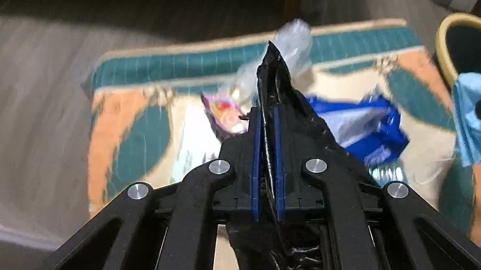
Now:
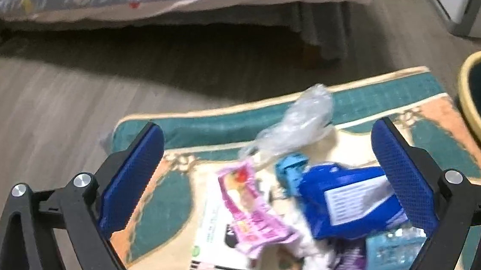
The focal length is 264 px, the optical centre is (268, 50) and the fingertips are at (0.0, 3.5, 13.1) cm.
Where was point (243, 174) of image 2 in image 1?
[224, 106]
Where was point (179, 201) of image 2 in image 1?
[157, 135]
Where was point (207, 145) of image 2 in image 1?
[186, 79]
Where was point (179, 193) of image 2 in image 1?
[157, 128]
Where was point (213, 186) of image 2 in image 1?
[192, 120]
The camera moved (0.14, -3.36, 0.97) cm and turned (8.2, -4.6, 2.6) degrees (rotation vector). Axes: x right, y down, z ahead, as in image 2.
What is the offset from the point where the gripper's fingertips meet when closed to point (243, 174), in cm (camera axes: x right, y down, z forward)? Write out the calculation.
Match in image 1: (224, 106)
Lens distortion: too large to triangulate
Estimated depth ≈ 26.1 cm
Right of the camera ≈ -2.7 cm
Down from the camera ≈ 13.4 cm
Offset = (right, down, depth) - fingertips = (-2.7, 13.4, 26.1) - (0.0, 3.5, 13.1) = (-2.7, 9.9, 13.0) cm
Between the fingers? no
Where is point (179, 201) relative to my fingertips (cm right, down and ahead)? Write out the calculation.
Match in image 1: (157, 135)
Lens distortion: too large to triangulate
Estimated depth ≈ 26.6 cm
Right of the camera ≈ -10.7 cm
Down from the camera ≈ 18.0 cm
Offset = (right, down, depth) - fingertips = (-10.7, 18.0, 26.6) - (0.0, 3.5, 13.1) = (-10.7, 14.5, 13.5) cm
Between the fingers? no
